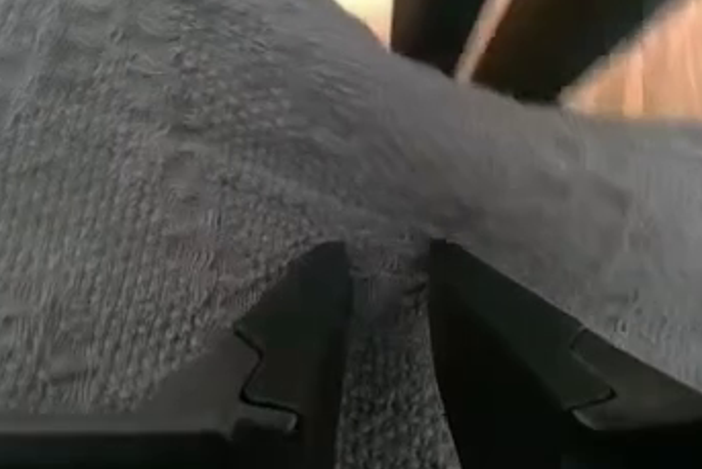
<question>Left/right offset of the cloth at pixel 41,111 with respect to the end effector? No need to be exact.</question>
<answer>left 0.06 m</answer>
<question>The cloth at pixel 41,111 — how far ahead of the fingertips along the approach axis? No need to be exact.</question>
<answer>~0.01 m</answer>
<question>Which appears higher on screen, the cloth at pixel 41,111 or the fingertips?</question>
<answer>the cloth at pixel 41,111</answer>
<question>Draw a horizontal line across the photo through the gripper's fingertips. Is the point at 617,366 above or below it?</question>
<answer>below</answer>
